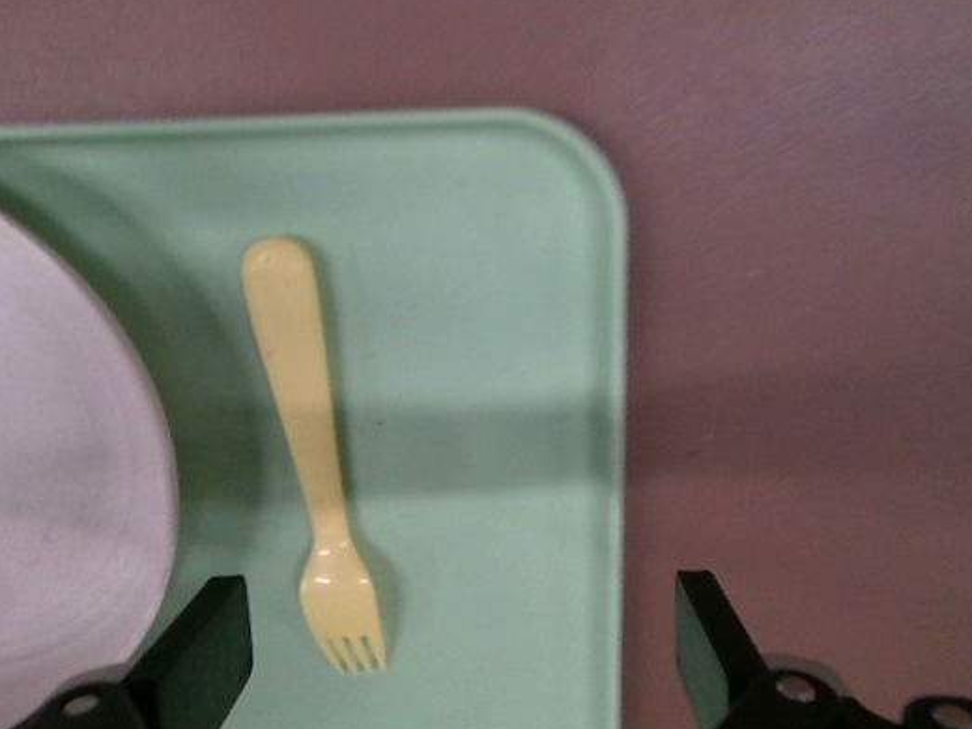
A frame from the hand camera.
fingers to the plate at pixel (43,503) forward along the approach axis: 3 inches
tool tip to the tray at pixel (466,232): 4 inches
TCP move to the fork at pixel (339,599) (L/R, U/D, F/B): left: 2 inches / down: 2 inches / forward: 3 inches
left or right from the gripper to the plate at pixel (43,503): left
